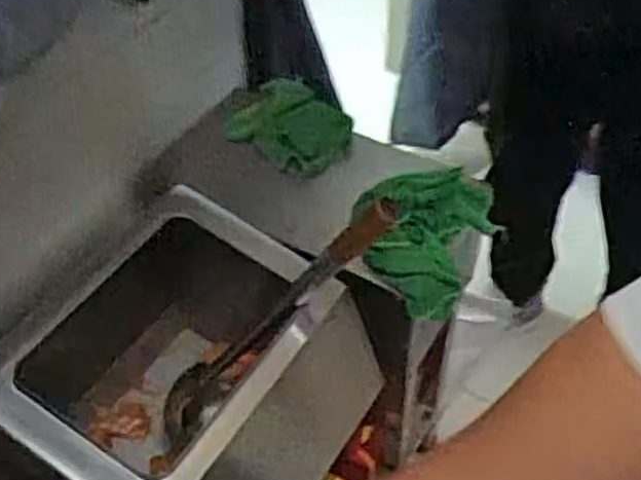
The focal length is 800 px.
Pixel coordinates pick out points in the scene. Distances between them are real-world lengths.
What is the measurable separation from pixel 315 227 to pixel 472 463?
2.620 ft

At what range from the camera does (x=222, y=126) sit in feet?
3.55

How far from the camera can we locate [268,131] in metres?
1.09

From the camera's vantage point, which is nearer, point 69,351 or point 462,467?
point 462,467

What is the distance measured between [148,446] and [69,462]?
13.90 inches

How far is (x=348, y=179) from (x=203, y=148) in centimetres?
20.8

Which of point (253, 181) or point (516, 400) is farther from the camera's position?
point (253, 181)

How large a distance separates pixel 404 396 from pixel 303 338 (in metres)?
0.45

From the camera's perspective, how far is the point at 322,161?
1.11m

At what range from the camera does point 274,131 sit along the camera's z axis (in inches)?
42.75

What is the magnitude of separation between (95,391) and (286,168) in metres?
0.40

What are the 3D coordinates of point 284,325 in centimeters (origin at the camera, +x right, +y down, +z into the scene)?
(-4.0, 9.3, 86.9)

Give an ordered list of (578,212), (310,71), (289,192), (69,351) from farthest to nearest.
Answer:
(578,212)
(310,71)
(289,192)
(69,351)

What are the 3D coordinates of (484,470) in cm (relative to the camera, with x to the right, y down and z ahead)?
(8.5, 11.9, 41.1)

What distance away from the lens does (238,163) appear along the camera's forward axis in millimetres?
1117

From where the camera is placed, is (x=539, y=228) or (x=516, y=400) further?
(x=539, y=228)

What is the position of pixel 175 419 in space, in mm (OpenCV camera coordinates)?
(-185, 228, 1018)

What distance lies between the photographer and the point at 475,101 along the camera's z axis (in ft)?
6.60

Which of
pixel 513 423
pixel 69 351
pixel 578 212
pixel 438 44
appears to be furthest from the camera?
pixel 438 44

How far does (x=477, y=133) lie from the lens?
2045 mm

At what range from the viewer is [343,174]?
3.686 feet

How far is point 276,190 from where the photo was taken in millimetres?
1156

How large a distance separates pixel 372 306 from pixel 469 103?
3.467ft
